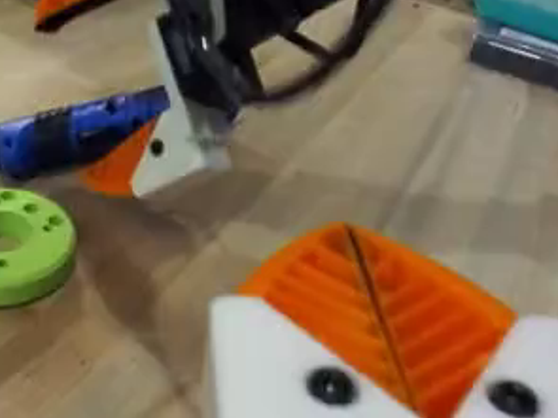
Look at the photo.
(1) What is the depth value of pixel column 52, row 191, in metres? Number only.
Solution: 0.454
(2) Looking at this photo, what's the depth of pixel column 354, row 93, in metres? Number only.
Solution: 0.680
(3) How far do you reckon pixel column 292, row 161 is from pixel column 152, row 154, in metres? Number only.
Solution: 0.178
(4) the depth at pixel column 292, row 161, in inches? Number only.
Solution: 21.9
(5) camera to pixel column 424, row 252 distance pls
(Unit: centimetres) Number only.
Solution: 49.5
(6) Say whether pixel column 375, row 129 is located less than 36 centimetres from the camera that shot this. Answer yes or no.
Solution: no
